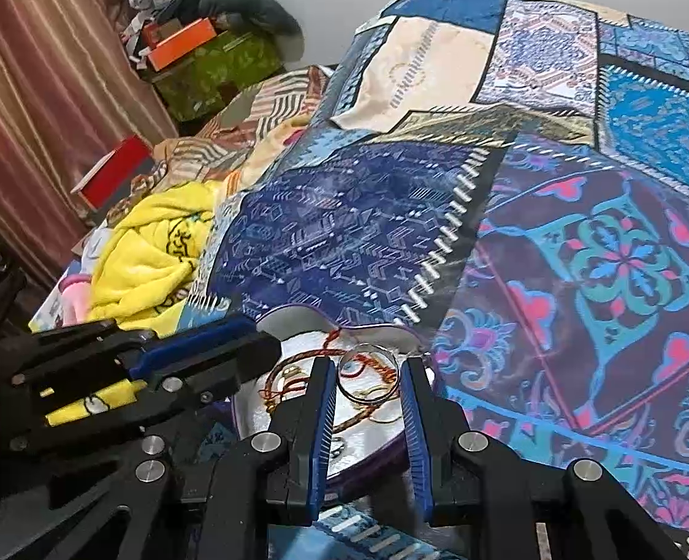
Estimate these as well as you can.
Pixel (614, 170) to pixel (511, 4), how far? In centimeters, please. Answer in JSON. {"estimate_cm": 50.6}
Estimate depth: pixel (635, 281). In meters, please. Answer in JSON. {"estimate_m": 0.161}
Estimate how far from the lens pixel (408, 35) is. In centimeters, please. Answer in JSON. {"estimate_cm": 50.5}
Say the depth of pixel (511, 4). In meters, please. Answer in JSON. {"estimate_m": 0.493}
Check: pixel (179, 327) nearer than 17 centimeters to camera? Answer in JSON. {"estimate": false}
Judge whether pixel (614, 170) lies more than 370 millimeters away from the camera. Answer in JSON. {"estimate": false}
